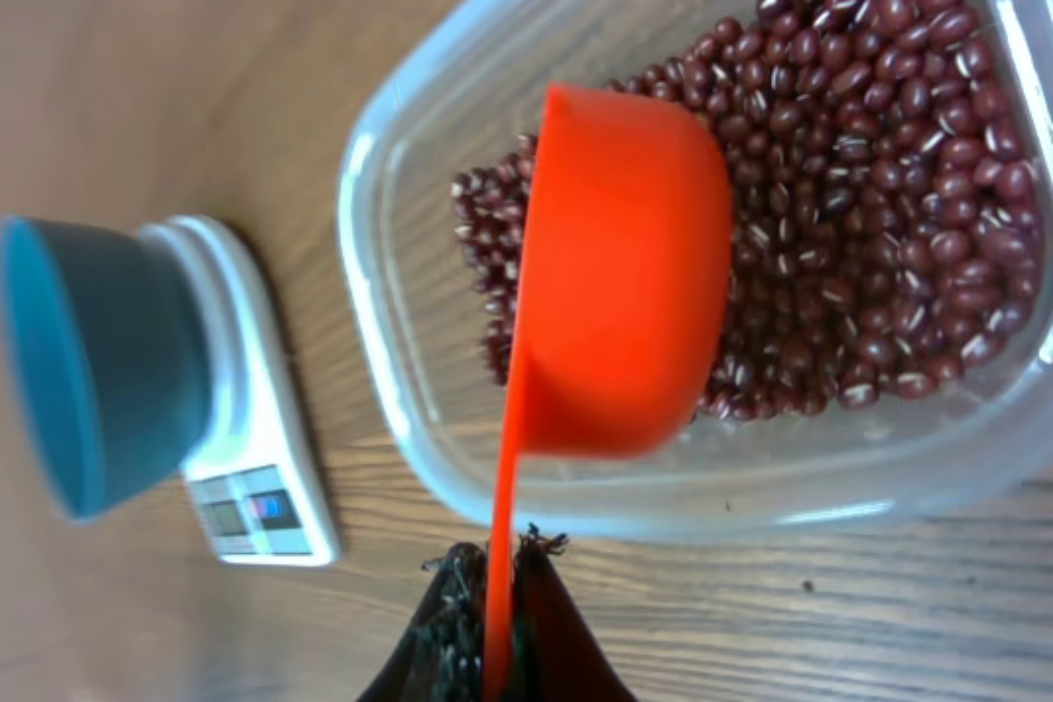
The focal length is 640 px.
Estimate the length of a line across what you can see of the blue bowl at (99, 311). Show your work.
Actual size ~ 14.0 cm
Edges: (80, 224), (137, 494)
Size in pixels = sqrt((137 - 80)**2 + (494 - 224)**2) = 276 px
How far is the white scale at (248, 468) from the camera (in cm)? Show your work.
Actual size ~ 21.2 cm
Edges: (179, 217), (275, 562)
Size in pixels = sqrt((275 - 179)**2 + (562 - 217)**2) = 358 px
Distance = focal length * actual size / size in pixels = 640 * 21.2 / 358 = 37.9 cm
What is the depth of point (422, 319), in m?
0.183
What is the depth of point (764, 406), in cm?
14.5
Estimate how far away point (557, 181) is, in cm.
9.8
